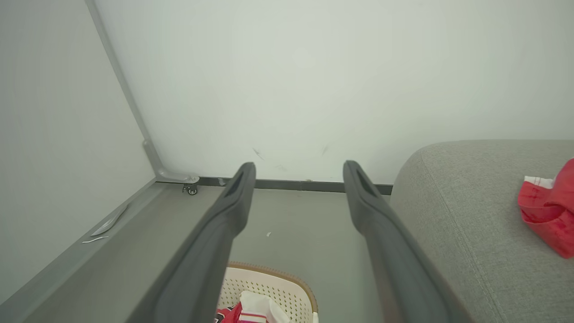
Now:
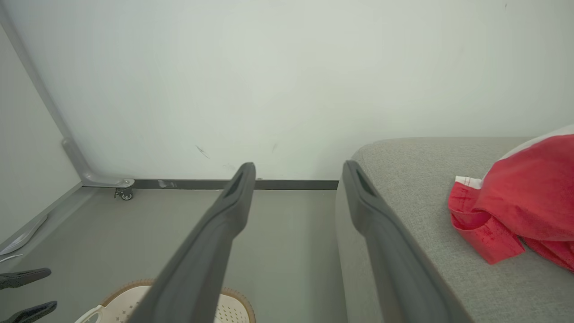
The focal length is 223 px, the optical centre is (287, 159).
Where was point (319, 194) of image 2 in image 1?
hidden
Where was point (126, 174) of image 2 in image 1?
[192, 172]
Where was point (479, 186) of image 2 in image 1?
[550, 186]
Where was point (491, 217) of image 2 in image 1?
[565, 210]
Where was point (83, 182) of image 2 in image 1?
[157, 178]
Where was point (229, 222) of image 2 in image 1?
on the gripper
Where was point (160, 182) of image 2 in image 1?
[220, 180]
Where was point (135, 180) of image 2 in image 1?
[200, 177]
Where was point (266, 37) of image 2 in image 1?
[323, 46]
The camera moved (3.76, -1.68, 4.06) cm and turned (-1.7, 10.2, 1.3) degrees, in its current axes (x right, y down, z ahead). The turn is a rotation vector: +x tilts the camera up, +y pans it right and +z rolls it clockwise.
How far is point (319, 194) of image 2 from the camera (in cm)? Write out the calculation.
Same point in image 1: hidden, so can't triangulate
Depth by eye ≈ 81.5 cm
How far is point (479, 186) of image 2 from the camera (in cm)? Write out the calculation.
Same point in image 1: (550, 186)
Lens distortion: too large to triangulate
Depth by eye ≈ 28.2 cm
